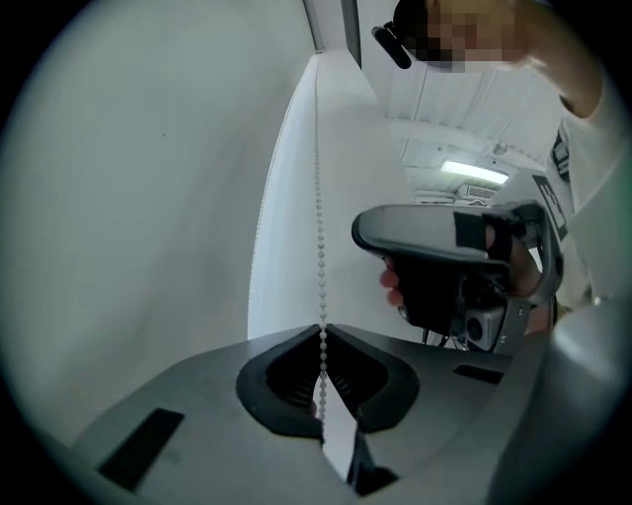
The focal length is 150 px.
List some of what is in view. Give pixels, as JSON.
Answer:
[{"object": "bead chain", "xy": [321, 228]}]

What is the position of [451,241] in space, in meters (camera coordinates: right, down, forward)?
(0.069, -0.006, 0.061)

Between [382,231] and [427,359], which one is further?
[382,231]

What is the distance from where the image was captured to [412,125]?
1.021 metres

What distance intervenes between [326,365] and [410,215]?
4.52 inches

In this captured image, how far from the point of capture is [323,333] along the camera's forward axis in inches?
3.72

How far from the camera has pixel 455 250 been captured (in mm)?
61

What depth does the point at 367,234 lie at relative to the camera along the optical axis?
0.087 metres

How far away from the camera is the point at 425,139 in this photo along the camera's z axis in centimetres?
110.2

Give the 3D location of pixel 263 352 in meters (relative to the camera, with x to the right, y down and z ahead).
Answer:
(-0.026, 0.048, 0.061)

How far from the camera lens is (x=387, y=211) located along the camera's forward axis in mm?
78

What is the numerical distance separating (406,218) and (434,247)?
0.021 metres

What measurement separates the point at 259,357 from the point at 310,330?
0.042 meters

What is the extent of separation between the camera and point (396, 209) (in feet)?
0.248

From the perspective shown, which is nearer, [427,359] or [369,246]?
[427,359]

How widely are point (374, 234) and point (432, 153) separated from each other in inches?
86.76

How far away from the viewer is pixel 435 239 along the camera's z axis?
6.5cm
